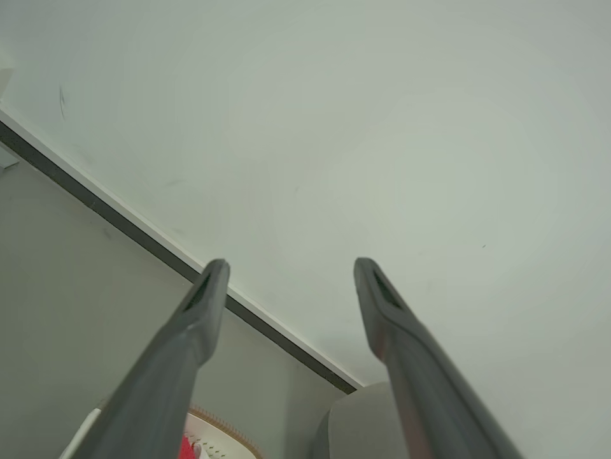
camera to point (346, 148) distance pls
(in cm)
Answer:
64.3
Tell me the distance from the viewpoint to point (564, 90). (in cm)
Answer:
59.1
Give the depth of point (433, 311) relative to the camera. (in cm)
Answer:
84.0
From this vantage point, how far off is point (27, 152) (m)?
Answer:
0.617
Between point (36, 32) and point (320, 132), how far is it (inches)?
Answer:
22.2
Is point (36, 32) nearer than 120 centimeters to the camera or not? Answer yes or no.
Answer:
yes
